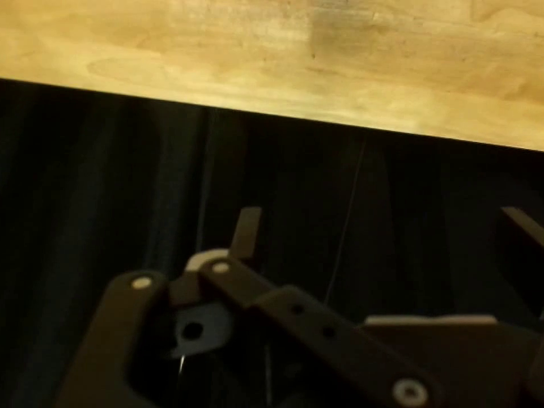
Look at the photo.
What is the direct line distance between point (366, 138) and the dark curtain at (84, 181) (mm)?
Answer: ~347 mm
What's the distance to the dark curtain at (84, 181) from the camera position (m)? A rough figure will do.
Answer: 0.50 m.
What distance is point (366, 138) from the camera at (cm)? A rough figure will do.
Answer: It's 54 cm away.
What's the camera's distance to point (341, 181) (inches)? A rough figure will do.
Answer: 21 in.
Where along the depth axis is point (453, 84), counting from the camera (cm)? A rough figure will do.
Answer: 39 cm or so.
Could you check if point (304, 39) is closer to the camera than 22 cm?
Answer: No.
